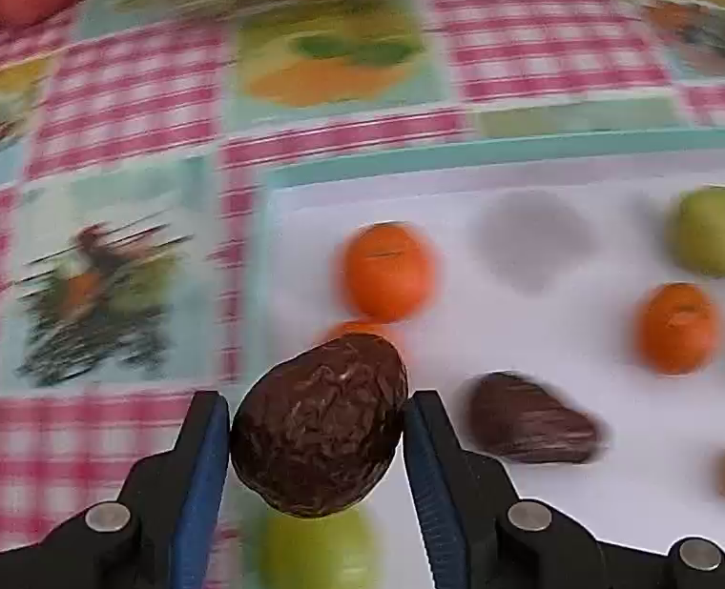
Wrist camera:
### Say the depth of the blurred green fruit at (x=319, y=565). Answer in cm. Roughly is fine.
about 16 centimetres

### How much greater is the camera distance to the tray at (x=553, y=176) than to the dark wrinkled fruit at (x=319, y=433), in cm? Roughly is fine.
about 13 centimetres

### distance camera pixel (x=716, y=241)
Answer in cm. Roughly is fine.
about 19 centimetres

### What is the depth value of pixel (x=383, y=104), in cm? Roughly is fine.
about 26 centimetres

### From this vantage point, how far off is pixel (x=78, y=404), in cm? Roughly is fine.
about 22 centimetres

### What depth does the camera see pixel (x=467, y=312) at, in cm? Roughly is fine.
about 22 centimetres

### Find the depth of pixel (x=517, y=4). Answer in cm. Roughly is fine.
about 29 centimetres

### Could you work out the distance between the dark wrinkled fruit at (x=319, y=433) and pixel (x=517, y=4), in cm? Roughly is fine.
about 28 centimetres

